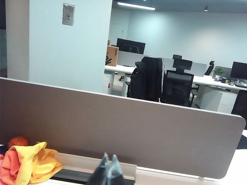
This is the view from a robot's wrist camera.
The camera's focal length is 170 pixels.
### What distance is there between the yellow-orange cloth at (x=27, y=164) and the spot at pixel (x=190, y=76)?
2.83m

### Which is the more faraway one, the spot at pixel (x=8, y=112) or the yellow-orange cloth at (x=27, y=164)?
The spot at pixel (x=8, y=112)

### What's the straight distance from the spot at pixel (x=227, y=65) over to the spot at pixel (x=89, y=9)?
4.31m

### What's the 3D distance the spot at pixel (x=8, y=112) to the spot at pixel (x=53, y=99)?
0.22m

### the spot at pixel (x=89, y=9) vs the spot at pixel (x=132, y=115), which is further away
The spot at pixel (x=89, y=9)

### Depth estimate for the spot at pixel (x=53, y=99), please.
0.75m

